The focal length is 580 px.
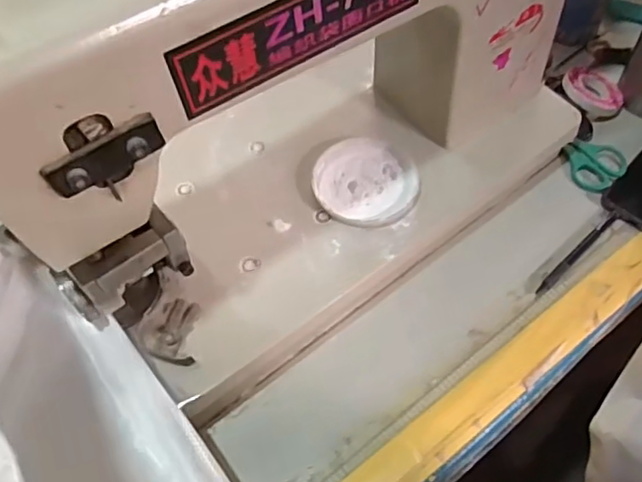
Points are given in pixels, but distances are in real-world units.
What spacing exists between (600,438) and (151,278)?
1.652 feet

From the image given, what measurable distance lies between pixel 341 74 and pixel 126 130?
0.312 metres

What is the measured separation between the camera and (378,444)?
44.3 cm

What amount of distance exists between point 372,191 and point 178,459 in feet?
0.866

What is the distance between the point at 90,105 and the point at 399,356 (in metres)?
0.308

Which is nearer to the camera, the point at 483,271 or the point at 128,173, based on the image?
the point at 128,173

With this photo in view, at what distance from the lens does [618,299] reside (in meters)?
0.486

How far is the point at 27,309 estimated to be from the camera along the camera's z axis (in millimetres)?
466

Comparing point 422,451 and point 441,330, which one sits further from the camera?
point 441,330

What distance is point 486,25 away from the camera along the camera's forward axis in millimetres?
438

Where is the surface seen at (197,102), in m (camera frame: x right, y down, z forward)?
(-0.065, -0.074, 0.329)

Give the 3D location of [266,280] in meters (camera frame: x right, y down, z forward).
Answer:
(-0.043, 0.033, 0.474)

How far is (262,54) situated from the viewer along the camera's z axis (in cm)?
33.3

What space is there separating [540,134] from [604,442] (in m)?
0.348

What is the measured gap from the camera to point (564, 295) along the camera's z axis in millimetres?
497

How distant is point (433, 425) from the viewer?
17.51 inches

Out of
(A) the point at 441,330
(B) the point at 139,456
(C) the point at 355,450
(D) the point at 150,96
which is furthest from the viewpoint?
(A) the point at 441,330

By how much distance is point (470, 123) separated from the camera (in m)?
0.512

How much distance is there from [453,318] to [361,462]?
0.152 m

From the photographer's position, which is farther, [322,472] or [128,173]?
[322,472]

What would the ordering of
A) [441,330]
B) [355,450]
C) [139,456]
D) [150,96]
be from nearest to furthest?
[150,96] → [139,456] → [355,450] → [441,330]

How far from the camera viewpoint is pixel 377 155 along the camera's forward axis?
0.529 meters

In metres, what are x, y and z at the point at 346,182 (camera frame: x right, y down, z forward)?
(0.025, -0.050, 0.513)
